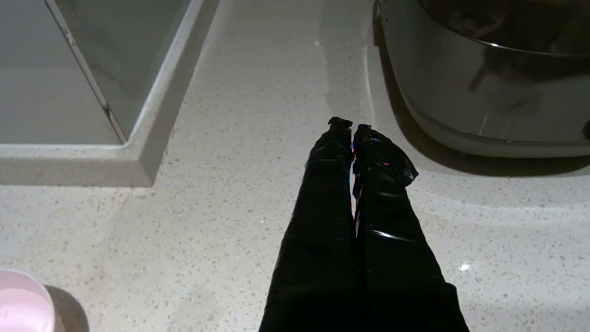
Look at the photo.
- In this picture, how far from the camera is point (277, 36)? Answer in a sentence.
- The depth of point (277, 36) is 21.4 inches.
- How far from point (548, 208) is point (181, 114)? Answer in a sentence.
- Measured in 3D, the distance from point (181, 114) to point (548, 208) is 15.0 inches.
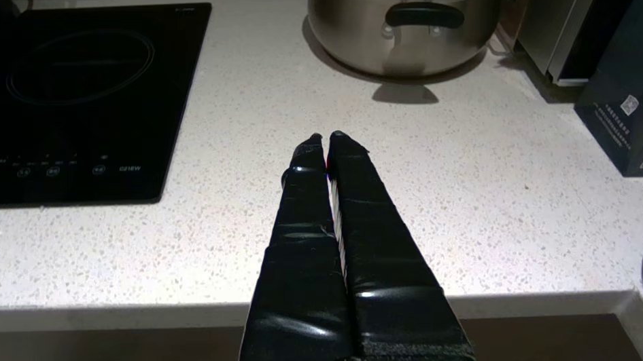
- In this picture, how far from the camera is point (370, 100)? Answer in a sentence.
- The depth of point (370, 100) is 20.1 inches.
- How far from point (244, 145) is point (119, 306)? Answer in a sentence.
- Measured in 3D, the distance from point (119, 306) to point (244, 145) is 7.8 inches.
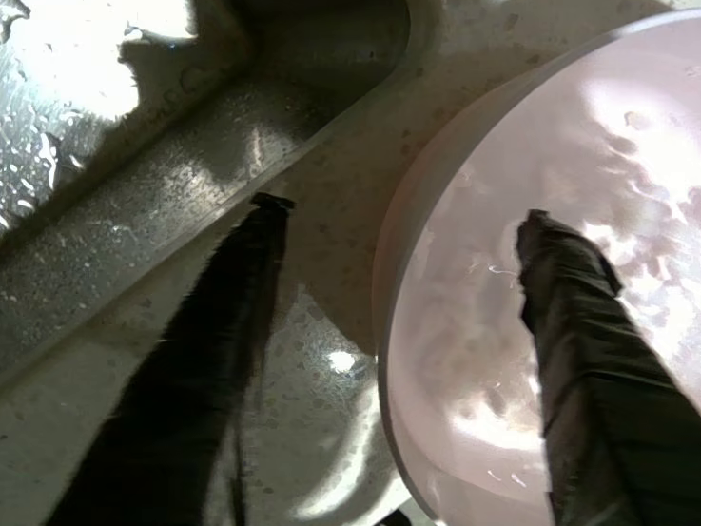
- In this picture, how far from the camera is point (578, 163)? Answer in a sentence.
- The depth of point (578, 163) is 6.1 inches.
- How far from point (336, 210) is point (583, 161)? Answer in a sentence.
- Measured in 3D, the distance from point (583, 161) to point (336, 210) is 2.5 inches.
